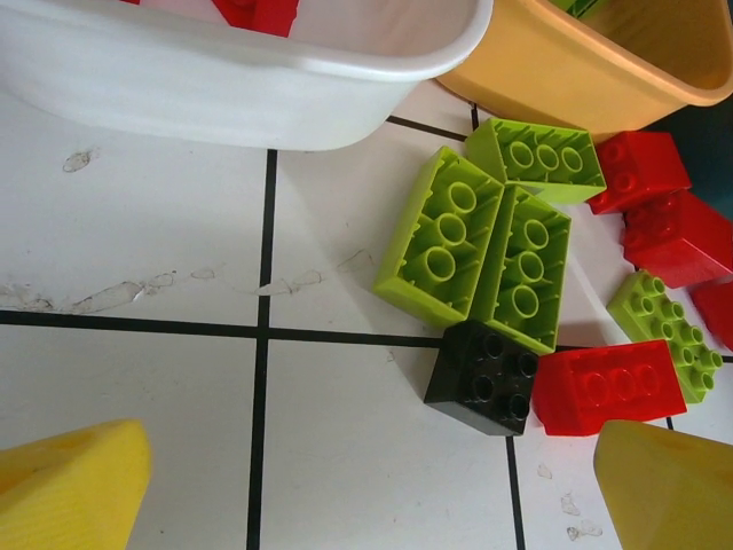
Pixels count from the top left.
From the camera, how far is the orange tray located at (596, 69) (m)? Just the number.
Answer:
0.181
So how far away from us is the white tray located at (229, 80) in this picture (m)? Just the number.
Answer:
0.119
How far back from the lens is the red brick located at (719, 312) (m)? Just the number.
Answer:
0.245
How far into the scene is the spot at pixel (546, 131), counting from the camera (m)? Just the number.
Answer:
0.213
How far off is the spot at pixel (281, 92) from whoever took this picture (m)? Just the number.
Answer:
0.125
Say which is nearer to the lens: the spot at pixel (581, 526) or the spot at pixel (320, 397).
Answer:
spot at pixel (320, 397)
